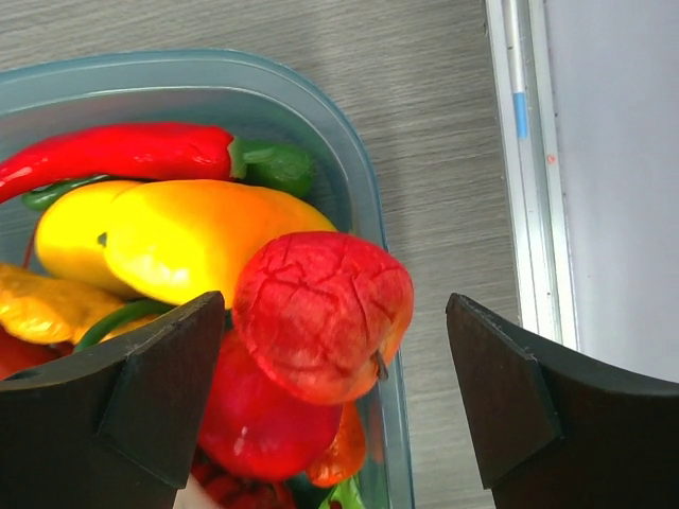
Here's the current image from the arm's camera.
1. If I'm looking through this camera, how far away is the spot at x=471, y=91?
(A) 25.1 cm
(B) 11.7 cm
A
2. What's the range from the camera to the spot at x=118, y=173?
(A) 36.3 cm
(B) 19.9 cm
B
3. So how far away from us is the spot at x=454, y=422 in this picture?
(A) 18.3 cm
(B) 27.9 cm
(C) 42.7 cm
B
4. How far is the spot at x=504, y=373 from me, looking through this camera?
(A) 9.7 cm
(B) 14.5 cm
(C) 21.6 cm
A
